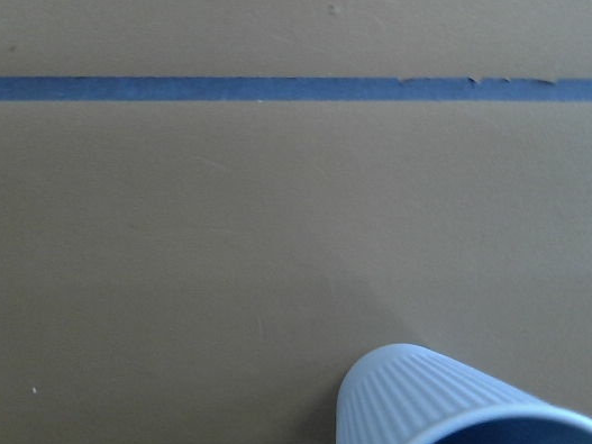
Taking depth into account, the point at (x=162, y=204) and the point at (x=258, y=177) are 42 millimeters apart.
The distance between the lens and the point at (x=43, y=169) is 218 millimeters.
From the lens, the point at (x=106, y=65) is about 218 millimeters away.
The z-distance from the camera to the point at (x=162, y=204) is 221 millimeters.
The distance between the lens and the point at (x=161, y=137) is 220 millimeters.
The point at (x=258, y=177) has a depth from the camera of 223 millimeters.
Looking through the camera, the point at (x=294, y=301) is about 225 millimeters away.
